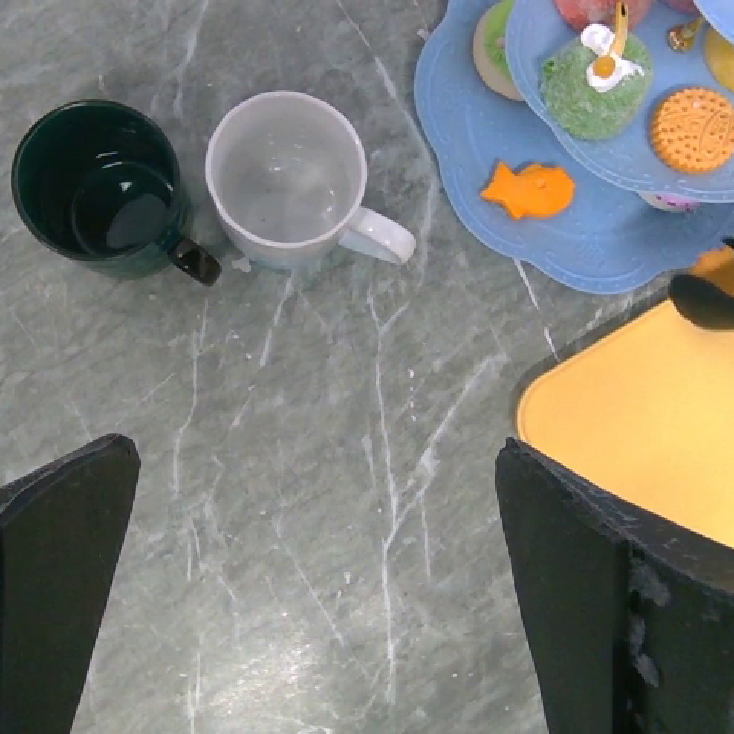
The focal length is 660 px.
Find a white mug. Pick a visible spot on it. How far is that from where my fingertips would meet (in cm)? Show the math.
Where the fingertips would meet: pixel (312, 449), depth ≈ 14.9 cm
White mug: pixel (285, 153), depth ≈ 42.3 cm
Ahead = object depth - fingertip depth = 42.3 - 14.9 = 27.4 cm
Right of the fingertips ≈ -2.9 cm
Down from the fingertips ≈ -15.7 cm
Total distance = √(ahead² + right² + down²) = √(27.4² + (-2.9)² + (-15.7)²) = 31.7 cm
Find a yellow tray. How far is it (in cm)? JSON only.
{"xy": [695, 416], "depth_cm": 47.2}
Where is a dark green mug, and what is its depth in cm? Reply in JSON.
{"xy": [100, 198], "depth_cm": 43.0}
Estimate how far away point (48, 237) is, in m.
0.359
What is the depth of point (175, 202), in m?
0.360
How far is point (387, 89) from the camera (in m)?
0.458
